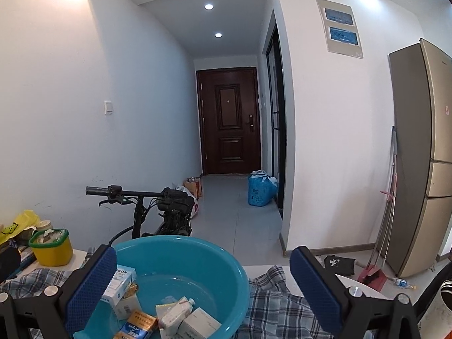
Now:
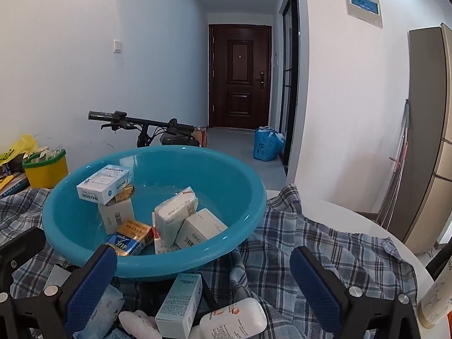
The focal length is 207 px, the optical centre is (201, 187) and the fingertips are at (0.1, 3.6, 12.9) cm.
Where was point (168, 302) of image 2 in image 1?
out of view
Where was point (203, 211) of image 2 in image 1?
[197, 310]
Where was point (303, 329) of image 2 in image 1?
out of view
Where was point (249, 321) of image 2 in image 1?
out of view
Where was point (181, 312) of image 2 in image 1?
out of view
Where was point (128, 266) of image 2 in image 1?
out of view
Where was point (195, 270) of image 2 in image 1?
out of view
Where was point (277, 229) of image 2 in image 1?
[263, 309]
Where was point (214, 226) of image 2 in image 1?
[207, 324]
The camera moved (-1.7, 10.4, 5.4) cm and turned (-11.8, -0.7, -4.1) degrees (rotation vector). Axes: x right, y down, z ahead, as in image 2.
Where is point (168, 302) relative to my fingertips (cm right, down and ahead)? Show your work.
Same point in image 1: out of view, so can't triangulate
Depth ≈ 17.6 cm
Right of the camera ≈ -3.2 cm
Down from the camera ≈ 11.1 cm
From the fingertips = (right, down, depth) - fingertips = (-3.2, 11.1, 17.6) - (0.1, 3.6, 12.9) = (-3.3, 7.5, 4.7) cm
Would closing now pinch that exact spot? no
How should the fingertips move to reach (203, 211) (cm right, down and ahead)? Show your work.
Same point in image 1: (197, 310)
Lens distortion: too large to triangulate
Depth ≈ 27.1 cm
Right of the camera = (x - centre x) × depth / focal length = (203 - 201) × 27.1 / 207 = 0.3 cm
Down from the camera = (y - centre y) × depth / focal length = (211 - 187) × 27.1 / 207 = 3.1 cm
From the fingertips = (right, down, depth) - fingertips = (0.3, 3.1, 27.1) - (0.1, 3.6, 12.9) = (0.2, -0.5, 14.2) cm
Would closing now pinch that exact spot? no
